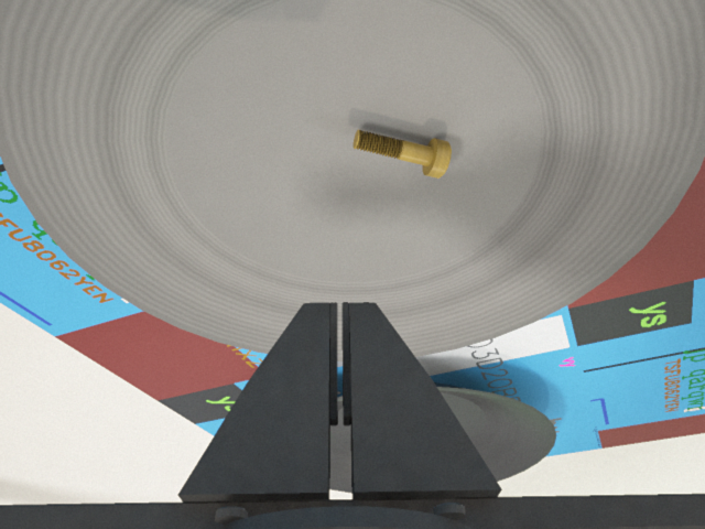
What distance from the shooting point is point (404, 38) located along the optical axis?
0.489 ft

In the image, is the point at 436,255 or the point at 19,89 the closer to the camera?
the point at 19,89

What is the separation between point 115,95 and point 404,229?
0.104m

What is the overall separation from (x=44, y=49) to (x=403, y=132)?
98 mm

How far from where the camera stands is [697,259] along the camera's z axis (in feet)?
0.749

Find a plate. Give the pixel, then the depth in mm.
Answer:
(274, 190), 191 mm

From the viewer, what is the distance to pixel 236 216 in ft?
0.658

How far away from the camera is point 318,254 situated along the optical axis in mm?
217

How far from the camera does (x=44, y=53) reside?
5.55 inches

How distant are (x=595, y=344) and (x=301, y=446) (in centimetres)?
21.7

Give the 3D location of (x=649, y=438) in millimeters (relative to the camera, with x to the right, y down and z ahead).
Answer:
(194, 113, 373)

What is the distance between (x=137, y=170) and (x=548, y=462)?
35.1 centimetres

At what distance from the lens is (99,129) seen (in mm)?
163

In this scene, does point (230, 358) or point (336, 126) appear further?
point (230, 358)

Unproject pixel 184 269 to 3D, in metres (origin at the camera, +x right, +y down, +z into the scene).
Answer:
(-0.063, 0.002, 0.213)

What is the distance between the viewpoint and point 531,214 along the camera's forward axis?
198mm

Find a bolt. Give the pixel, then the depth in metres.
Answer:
[408,151], 0.168 metres

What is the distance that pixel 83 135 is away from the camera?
16.3 centimetres

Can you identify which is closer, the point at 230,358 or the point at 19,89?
the point at 19,89
